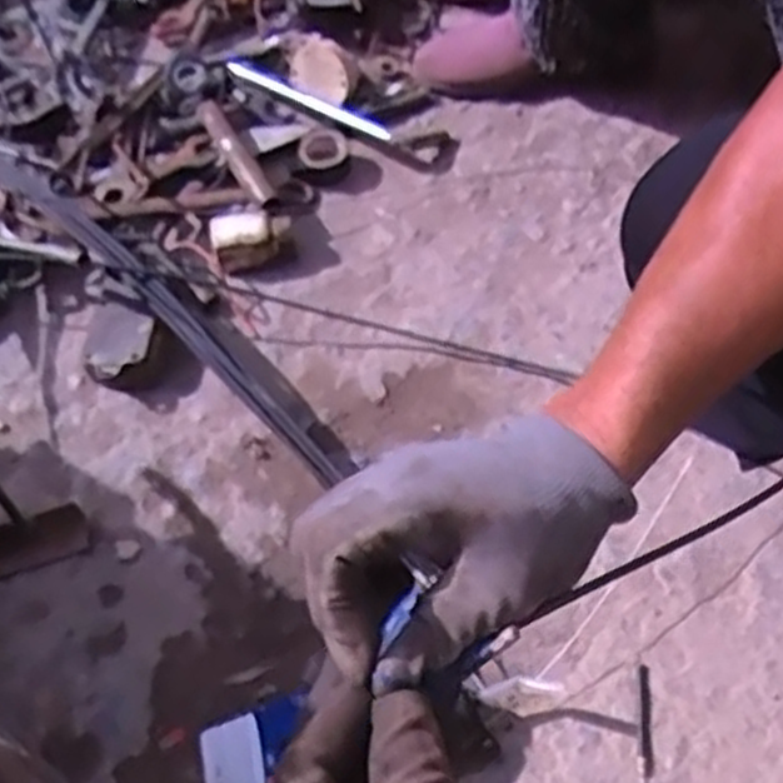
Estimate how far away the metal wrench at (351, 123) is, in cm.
100.2
